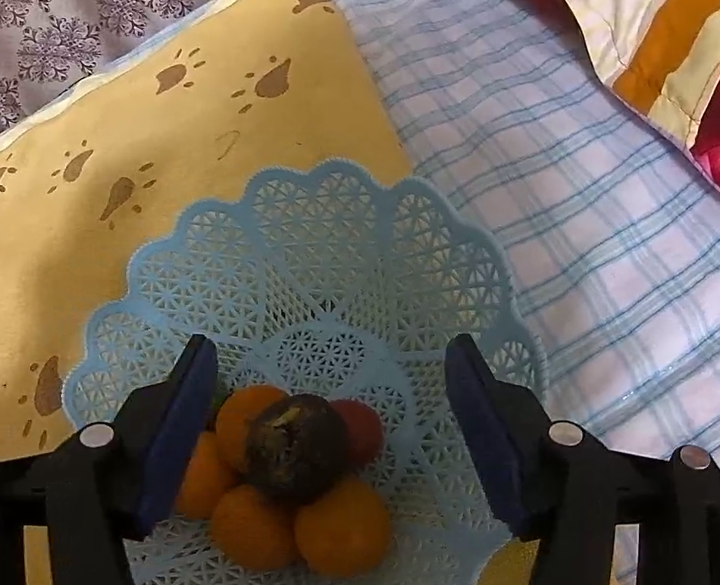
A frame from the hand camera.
What's the depth to point x=677, y=18? [cm] Number only. -> 18.6
Not the pixel distance, the real one: how far is point x=622, y=237 from point x=79, y=485? [cm] Number only. -> 22.7
How do point x=658, y=99 and point x=79, y=485 compare, which is closer to the camera? -> point x=79, y=485
For this photo, is point x=267, y=514 or point x=622, y=237 closer to the camera? -> point x=267, y=514
What's the distance to point x=383, y=473 from the camera position? [cm] Number only. -> 18.5
